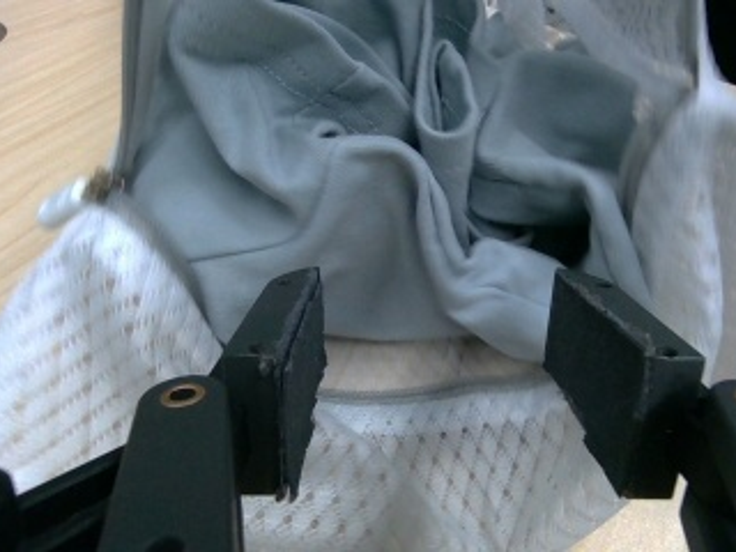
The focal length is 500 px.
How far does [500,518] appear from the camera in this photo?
4.44 inches

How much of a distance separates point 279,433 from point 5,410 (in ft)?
0.27

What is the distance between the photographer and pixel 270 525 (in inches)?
4.00

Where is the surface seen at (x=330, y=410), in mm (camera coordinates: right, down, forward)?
(-10, 35, 130)

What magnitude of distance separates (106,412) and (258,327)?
0.202 feet

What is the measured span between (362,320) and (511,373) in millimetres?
50

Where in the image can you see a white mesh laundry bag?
[54,334]

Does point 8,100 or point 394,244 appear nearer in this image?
point 394,244

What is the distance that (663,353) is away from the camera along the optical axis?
6.6cm

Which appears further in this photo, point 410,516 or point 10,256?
point 10,256

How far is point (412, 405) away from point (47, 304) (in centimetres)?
9.6

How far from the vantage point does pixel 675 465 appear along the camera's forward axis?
0.07 m

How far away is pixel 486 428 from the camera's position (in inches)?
4.85

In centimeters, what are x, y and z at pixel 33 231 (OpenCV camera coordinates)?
(-13.0, -1.7, 19.9)

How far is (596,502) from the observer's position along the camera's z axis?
4.56 inches

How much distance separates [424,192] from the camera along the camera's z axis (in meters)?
0.15

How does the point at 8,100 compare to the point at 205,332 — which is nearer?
the point at 205,332

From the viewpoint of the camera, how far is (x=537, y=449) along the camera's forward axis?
11.7 centimetres
